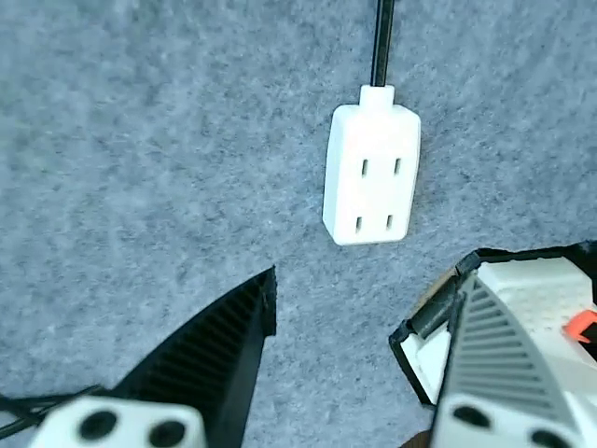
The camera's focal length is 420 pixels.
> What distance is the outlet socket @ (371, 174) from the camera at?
145 mm
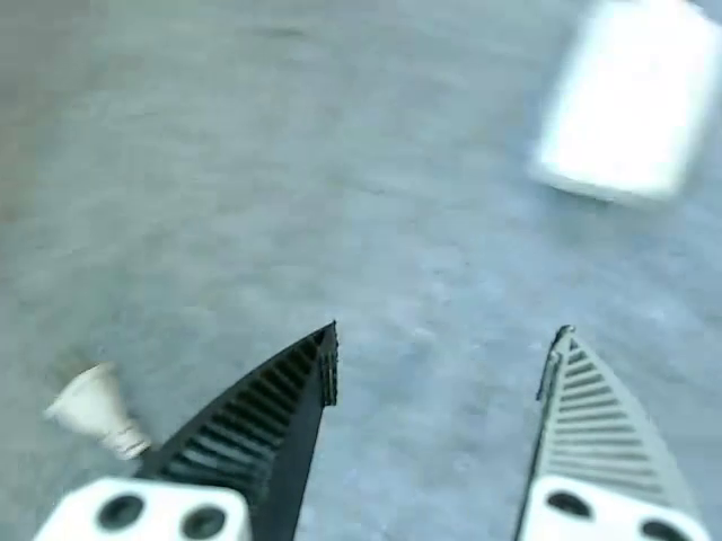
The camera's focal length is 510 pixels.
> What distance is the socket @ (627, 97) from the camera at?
133 mm
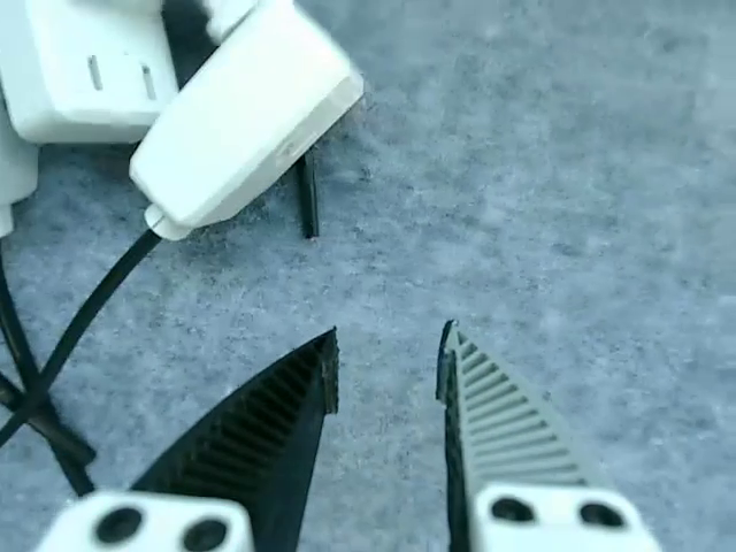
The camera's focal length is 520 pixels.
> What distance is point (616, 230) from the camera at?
132 mm
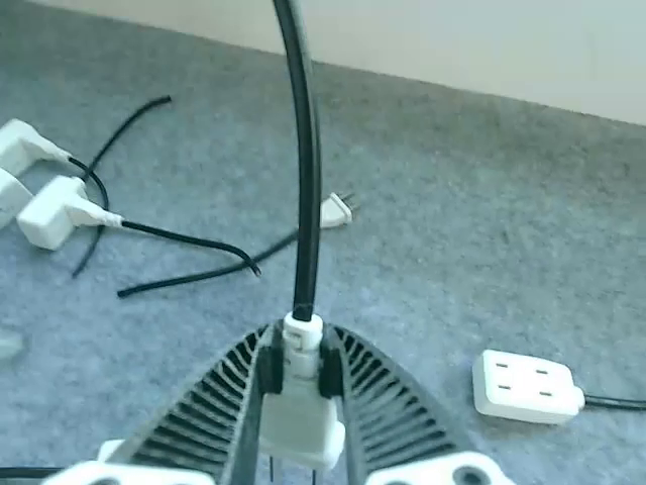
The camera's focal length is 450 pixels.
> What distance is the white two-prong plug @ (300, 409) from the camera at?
127 mm
